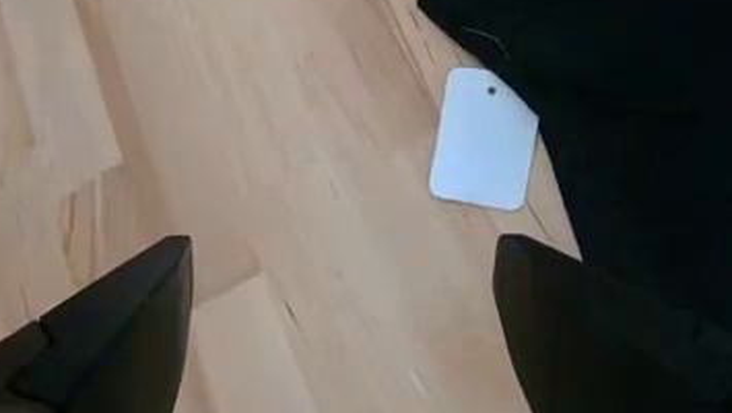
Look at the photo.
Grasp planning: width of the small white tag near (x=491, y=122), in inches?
1.4 inches

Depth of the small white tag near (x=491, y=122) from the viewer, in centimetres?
25.5 centimetres

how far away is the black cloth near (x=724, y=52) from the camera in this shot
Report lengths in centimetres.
22.5 centimetres

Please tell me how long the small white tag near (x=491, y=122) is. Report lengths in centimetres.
4.9 centimetres

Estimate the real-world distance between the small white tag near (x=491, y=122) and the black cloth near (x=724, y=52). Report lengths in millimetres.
80 millimetres

